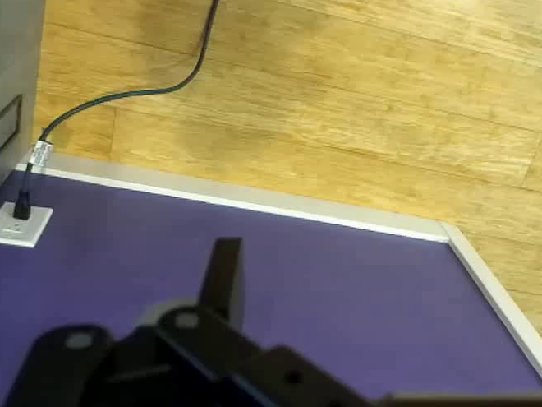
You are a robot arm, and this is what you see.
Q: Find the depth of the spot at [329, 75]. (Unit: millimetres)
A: about 1185 millimetres
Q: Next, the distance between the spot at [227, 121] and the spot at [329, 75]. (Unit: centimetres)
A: about 22.3 centimetres
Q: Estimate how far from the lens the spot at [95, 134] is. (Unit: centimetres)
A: about 120.2 centimetres
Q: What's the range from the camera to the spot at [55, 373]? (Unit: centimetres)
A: about 10.0 centimetres
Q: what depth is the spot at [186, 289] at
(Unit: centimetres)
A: about 92.6 centimetres
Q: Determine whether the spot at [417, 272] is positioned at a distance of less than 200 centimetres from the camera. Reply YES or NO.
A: YES
